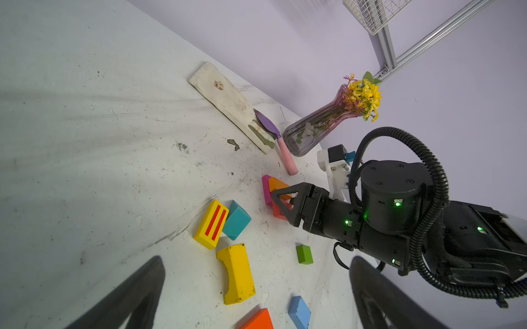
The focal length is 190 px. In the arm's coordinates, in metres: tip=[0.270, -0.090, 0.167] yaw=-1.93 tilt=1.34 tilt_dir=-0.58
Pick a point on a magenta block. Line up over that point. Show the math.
Magenta block: pixel (266, 189)
Where the gripper would land: (145, 313)
Gap right in the image: about 0.158 m
Gap up in the image: about 0.207 m
Image right, in the arm's axes = (cos(yaw), sin(yaw)) = (cos(-1.93), sin(-1.93)) = (-0.352, -0.936)
Image up, in the arm's axes = (-sin(yaw), cos(yaw)) = (0.936, -0.352)
Move = gap right * image right + gap up * image up = 0.158 * (-0.352, -0.936) + 0.207 * (0.936, -0.352) = (0.138, -0.221) m
Goal = tip + move = (0.270, -0.090) + (0.138, -0.221) = (0.408, -0.311) m
Distance to move = sqrt(0.138^2 + (-0.221)^2) = 0.261 m
Already lined up (within 0.02 m)? 0.261 >= 0.02, so no
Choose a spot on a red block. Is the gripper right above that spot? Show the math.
Red block: pixel (277, 213)
Where the gripper would land: (145, 313)
Gap right in the image: about 0.169 m
Gap up in the image: about 0.153 m
Image right, in the arm's axes = (cos(yaw), sin(yaw)) = (cos(-1.93), sin(-1.93)) = (-0.352, -0.936)
Image up, in the arm's axes = (-sin(yaw), cos(yaw)) = (0.936, -0.352)
Move = gap right * image right + gap up * image up = 0.169 * (-0.352, -0.936) + 0.153 * (0.936, -0.352) = (0.084, -0.212) m
Goal = tip + move = (0.270, -0.090) + (0.084, -0.212) = (0.354, -0.302) m
Distance to move = sqrt(0.084^2 + (-0.212)^2) = 0.228 m
Lined up (within 0.02 m)? 0.228 >= 0.02, so no
